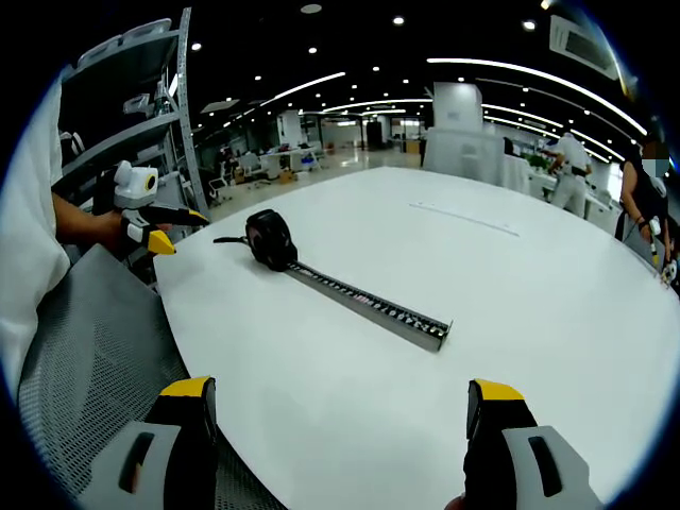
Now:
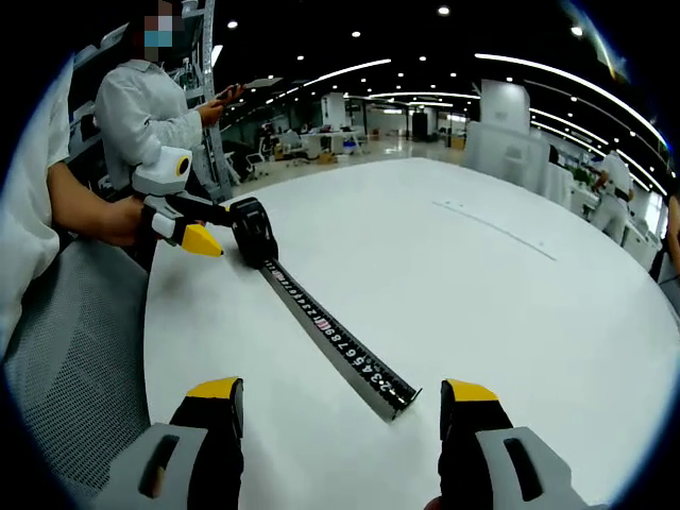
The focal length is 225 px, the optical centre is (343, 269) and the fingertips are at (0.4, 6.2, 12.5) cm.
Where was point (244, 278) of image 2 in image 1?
[269, 281]
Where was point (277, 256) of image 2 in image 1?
[297, 258]
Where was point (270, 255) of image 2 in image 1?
[291, 258]
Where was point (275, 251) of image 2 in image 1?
[295, 254]
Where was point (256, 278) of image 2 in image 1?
[282, 279]
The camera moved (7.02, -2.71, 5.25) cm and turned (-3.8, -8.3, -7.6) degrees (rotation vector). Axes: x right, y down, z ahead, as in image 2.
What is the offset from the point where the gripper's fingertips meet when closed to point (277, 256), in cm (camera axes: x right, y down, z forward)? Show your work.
In image 1: (297, 258)
Lens distortion: small
Without the rotation = (297, 258) rotated by (3.8, 8.3, 7.6) degrees = (333, 240)
Disparity in x = 333 − 277 = 56 px
Pixels from centre = 333 − 343 = -10 px
Depth = (focal length × move right − pixels from centre × move ahead) / disparity = (225 × 7.02 − (-10) × 5.25) / 56 = (1579.5 − (-52.5)) / 56 = 1632 / 56 = 29.1 cm
Right of the camera ≈ -8.7 cm
Down from the camera ≈ -1.7 cm
From the fingertips = (right, down, depth) − fingertips = (-8.7, -1.7, 29.1) − (0.4, 6.2, 12.5) = (-9.1, -7.9, 16.6) cm
Between the fingers? no
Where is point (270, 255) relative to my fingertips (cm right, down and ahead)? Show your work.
In image 1: (291, 258)
Lens distortion: small
Without the rotation = (291, 258) rotated by (3.8, 8.3, 7.6) degrees = (327, 239)
Disparity in x = 327 − 270 = 57 px
Pixels from centre = 327 − 343 = -16 px
Depth = (focal length × move right − pixels from centre × move ahead) / disparity = (225 × 7.02 − (-16) × 5.25) / 57 = (1579.5 − (-84)) / 57 = 1663.5 / 57 = 29.2 cm
Right of the camera ≈ -9.8 cm
Down from the camera ≈ -1.9 cm
From the fingertips = (right, down, depth) − fingertips = (-9.8, -1.9, 29.2) − (0.4, 6.2, 12.5) = (-10.2, -8.1, 16.7) cm
Between the fingers? no
